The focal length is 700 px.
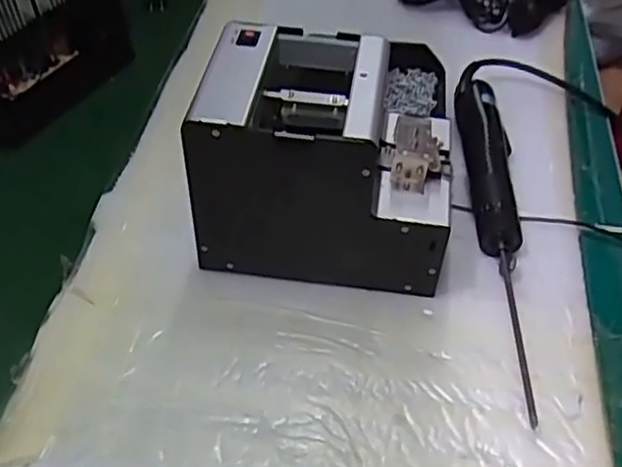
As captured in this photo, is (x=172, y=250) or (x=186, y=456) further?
(x=172, y=250)

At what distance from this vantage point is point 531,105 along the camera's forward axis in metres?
0.67

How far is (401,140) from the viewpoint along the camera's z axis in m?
0.50

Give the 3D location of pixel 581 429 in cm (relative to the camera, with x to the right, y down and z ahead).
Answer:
(17.3, 12.6, 44.5)

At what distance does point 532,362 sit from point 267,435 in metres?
0.19

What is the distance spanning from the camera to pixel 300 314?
508 millimetres

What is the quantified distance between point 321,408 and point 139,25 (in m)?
0.54

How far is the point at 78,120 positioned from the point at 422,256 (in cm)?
44.0

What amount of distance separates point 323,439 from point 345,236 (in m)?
0.14

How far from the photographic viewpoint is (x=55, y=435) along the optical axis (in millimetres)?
436

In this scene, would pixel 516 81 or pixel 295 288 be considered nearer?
pixel 295 288

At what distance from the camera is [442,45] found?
0.82 meters

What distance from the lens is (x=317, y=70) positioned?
533mm

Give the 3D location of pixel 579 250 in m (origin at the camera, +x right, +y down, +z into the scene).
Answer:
(0.217, 0.014, 0.564)

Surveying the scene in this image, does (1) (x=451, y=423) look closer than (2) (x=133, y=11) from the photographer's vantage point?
Yes

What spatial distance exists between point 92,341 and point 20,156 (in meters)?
0.29

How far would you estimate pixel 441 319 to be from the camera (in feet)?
1.67

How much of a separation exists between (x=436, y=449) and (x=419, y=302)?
0.383ft

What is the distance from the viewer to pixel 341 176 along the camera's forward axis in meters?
0.45

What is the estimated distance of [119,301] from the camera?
522mm

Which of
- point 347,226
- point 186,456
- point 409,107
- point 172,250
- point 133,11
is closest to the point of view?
point 186,456

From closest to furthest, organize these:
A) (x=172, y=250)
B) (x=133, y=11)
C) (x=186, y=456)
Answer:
1. (x=186, y=456)
2. (x=172, y=250)
3. (x=133, y=11)

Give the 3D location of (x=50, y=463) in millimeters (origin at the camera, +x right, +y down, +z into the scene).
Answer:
(-158, 140, 424)
